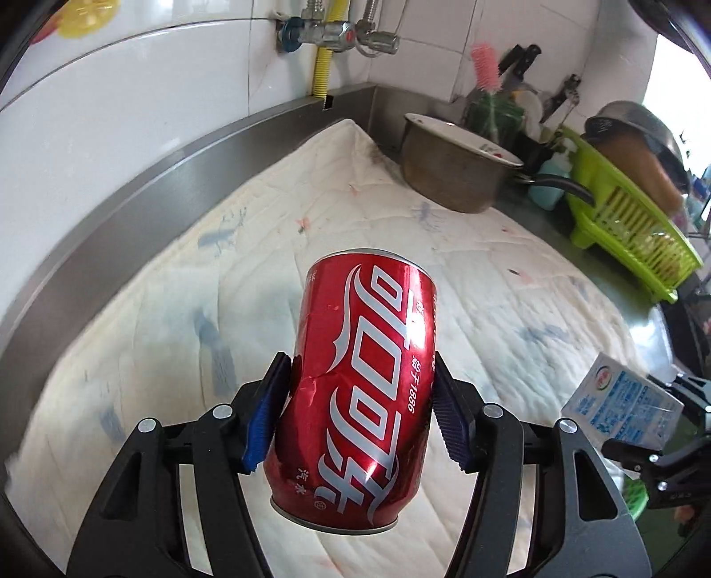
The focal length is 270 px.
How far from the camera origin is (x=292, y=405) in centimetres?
8.7

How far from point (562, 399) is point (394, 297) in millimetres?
236

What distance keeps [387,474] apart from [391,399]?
2.5 cm

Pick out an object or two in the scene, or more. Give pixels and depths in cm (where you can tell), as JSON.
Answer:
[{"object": "red soda can", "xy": [360, 391], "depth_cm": 8.3}, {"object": "carton", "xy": [622, 409]}, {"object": "steel counter", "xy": [133, 196], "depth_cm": 12.7}, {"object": "quilted mat", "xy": [511, 285], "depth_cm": 28.2}]

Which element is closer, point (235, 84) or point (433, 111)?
point (235, 84)

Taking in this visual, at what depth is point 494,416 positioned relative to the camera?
0.231ft

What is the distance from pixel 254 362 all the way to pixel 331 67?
15.21 inches

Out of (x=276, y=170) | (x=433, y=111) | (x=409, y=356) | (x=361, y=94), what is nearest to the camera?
(x=409, y=356)

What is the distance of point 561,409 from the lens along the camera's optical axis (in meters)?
0.190

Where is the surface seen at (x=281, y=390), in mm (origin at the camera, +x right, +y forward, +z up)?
(-29, 96, -39)

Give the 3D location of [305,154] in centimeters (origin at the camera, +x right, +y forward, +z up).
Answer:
(-6.3, 29.9, 16.0)

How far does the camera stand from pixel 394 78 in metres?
0.401

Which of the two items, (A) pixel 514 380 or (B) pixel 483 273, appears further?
(B) pixel 483 273

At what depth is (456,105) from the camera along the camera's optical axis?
395 millimetres

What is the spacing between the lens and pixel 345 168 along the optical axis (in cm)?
36.3

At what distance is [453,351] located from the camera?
0.220 metres

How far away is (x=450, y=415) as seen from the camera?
8.2cm

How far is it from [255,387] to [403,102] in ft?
1.685
